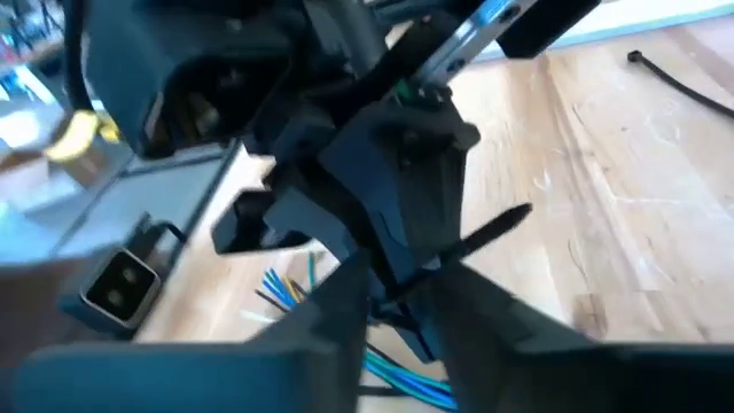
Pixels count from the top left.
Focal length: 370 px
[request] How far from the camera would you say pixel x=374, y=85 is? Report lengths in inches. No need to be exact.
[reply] It's about 5in away.
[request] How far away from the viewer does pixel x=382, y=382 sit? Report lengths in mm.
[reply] 184mm or so.
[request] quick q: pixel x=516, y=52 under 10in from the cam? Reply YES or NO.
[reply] YES
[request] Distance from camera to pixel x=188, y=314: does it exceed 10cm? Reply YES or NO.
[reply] YES
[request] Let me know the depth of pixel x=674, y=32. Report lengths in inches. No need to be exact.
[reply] Roughly 12in.
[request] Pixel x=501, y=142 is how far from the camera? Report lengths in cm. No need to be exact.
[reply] Close to 28cm.
